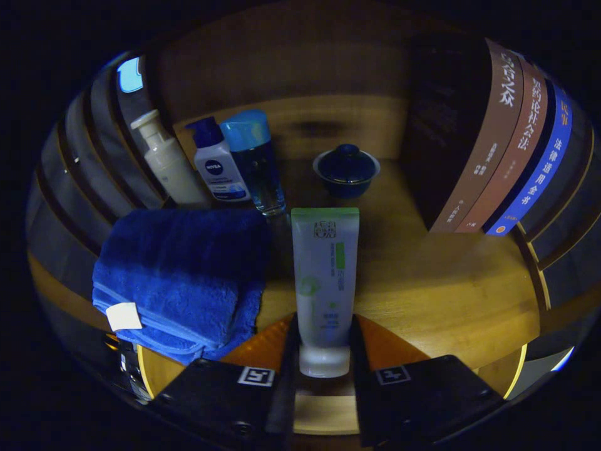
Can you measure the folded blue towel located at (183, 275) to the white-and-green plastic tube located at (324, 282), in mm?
about 112 millimetres
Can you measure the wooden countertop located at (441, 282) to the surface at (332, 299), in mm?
about 132 millimetres
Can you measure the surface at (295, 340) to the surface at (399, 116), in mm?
about 319 millimetres
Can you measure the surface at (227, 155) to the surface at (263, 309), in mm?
about 182 millimetres
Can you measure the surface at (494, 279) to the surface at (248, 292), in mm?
about 260 millimetres
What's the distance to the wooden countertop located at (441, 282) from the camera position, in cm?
about 16 centimetres
